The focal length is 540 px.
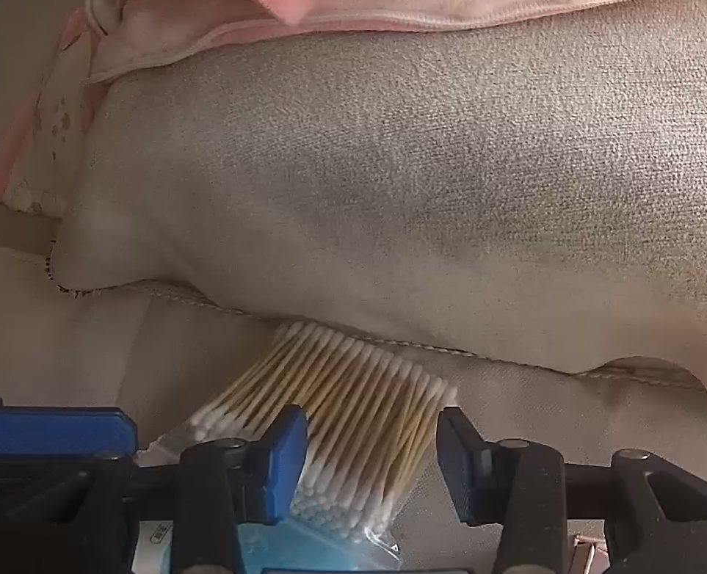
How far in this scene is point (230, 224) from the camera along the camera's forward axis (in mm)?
159

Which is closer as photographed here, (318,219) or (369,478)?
(318,219)

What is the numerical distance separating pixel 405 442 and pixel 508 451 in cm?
9.4

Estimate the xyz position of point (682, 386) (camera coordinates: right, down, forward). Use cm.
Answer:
(13.3, 4.0, 19.2)

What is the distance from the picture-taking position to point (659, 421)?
0.622 feet

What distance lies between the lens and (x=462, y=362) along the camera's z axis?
218 millimetres

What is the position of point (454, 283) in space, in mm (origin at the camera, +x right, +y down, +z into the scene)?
(29, -1, 159)

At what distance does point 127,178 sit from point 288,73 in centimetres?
6.1

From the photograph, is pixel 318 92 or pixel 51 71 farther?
pixel 51 71

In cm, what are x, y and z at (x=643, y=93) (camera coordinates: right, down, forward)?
(6.5, -4.4, 10.6)

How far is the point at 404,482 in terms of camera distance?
0.18 meters

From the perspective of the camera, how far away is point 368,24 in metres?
0.12

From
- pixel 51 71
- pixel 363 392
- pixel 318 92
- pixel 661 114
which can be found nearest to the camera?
pixel 661 114

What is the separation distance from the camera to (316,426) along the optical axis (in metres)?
0.18

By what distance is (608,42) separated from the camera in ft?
0.36

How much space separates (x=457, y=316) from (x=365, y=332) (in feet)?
0.16

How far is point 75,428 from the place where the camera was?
150 mm

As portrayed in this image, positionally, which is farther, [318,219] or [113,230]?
[113,230]

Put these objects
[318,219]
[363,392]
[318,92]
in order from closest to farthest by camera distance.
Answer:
[318,92] → [318,219] → [363,392]

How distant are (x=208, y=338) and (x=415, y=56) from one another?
170 mm

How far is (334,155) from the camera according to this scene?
127 millimetres

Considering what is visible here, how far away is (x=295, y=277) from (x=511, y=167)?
0.09m

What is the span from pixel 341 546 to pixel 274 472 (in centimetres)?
7.1
